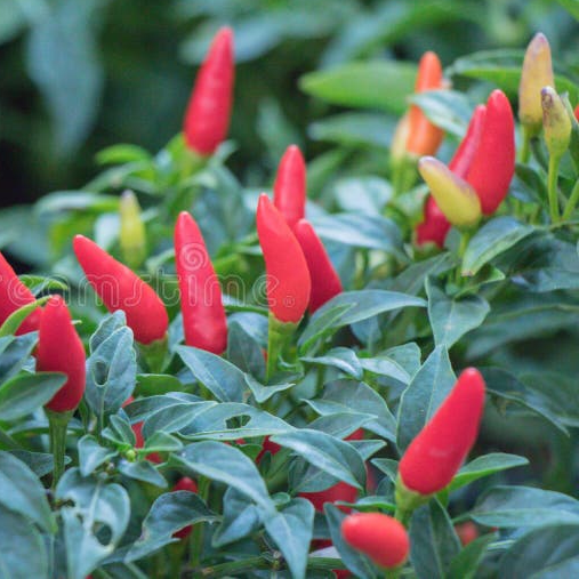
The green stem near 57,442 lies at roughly 37.9 cm from the camera.
